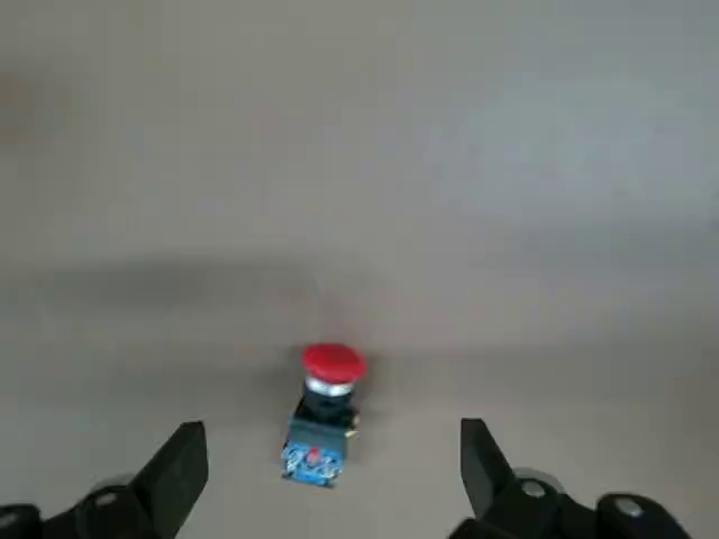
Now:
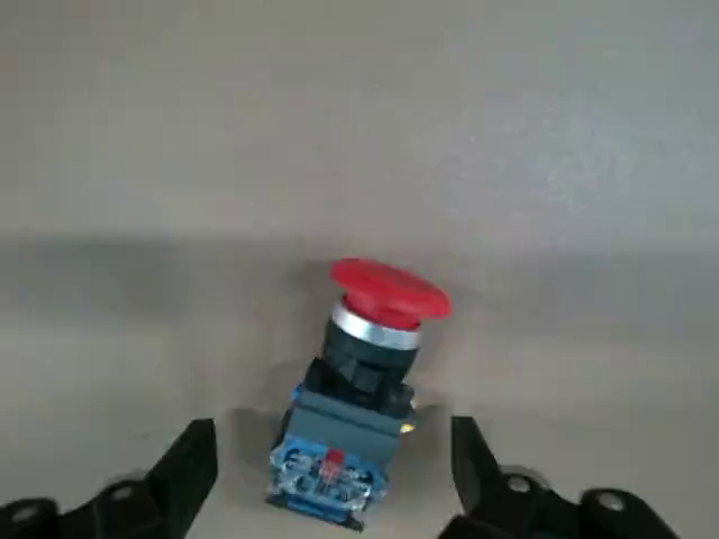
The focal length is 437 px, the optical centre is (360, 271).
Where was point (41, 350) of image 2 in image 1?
[158, 404]
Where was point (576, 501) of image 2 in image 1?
on the gripper
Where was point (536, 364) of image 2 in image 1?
[435, 387]
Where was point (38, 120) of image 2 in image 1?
[146, 281]
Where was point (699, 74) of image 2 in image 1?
[504, 219]
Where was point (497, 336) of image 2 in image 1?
[410, 373]
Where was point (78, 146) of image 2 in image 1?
[168, 293]
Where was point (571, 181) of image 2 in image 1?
[441, 284]
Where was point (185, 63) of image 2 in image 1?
[221, 243]
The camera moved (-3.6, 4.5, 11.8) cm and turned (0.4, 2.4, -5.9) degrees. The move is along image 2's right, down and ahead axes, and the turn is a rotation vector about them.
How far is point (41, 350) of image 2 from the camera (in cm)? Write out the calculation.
Match in image 1: (158, 404)
Lens distortion: small
Without the rotation = (158, 404) rotated by (-0.4, -2.4, 5.9) degrees = (122, 387)
Shift in x = 122 - 41 = 81 px
Pixels from centre = 122 - 360 = -238 px
Depth = (focal length * move right - pixels from centre * move ahead) / shift = (437 * (-3.6) - (-238) * 11.8) / 81 = (-1573.2 - (-2808.4)) / 81 = 1235.2 / 81 = 15.2 cm
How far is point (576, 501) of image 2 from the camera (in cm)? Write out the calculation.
Match in image 1: it moves with the camera, so can't triangulate
Estimated depth ~ 16.1 cm
